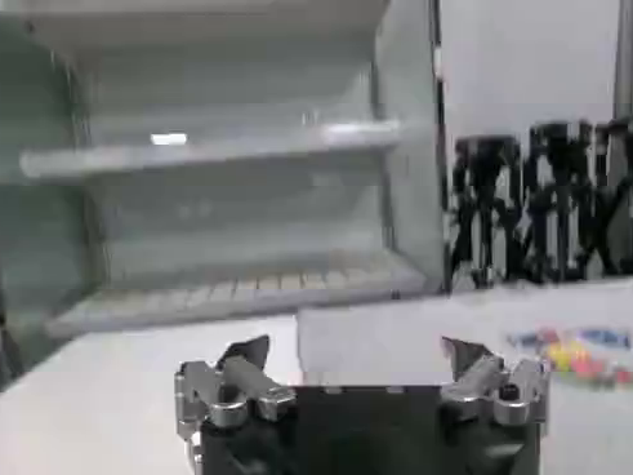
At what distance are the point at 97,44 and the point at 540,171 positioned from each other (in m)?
1.361

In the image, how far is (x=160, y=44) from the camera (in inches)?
49.35

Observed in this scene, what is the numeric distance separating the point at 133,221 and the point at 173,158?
44.4 centimetres

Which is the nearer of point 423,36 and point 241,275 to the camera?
point 423,36

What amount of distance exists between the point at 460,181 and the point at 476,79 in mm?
562

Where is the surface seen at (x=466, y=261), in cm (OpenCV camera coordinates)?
(47.3, 7.6, 132.9)

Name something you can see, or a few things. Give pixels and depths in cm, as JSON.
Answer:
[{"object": "shirt", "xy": [432, 329], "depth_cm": 57.4}]

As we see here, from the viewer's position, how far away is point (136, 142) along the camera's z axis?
132.1cm

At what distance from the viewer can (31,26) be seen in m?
1.026

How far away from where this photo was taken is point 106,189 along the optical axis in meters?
1.307

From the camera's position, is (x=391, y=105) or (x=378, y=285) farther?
(x=391, y=105)

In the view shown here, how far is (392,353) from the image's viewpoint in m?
0.521

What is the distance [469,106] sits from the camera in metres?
1.614

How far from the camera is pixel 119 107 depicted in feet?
4.289

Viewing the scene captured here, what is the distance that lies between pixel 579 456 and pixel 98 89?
143.5 centimetres

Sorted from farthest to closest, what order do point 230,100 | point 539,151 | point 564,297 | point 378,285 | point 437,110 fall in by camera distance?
point 230,100
point 539,151
point 378,285
point 437,110
point 564,297

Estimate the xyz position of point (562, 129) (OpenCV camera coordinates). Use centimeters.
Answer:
(70.8, -30.9, 119.8)

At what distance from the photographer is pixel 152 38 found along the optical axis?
118.9 centimetres
